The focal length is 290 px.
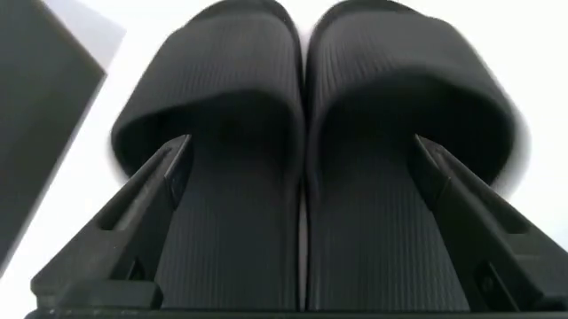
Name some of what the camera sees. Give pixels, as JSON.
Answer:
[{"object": "black slippers", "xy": [231, 204]}]

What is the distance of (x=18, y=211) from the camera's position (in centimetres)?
37.8
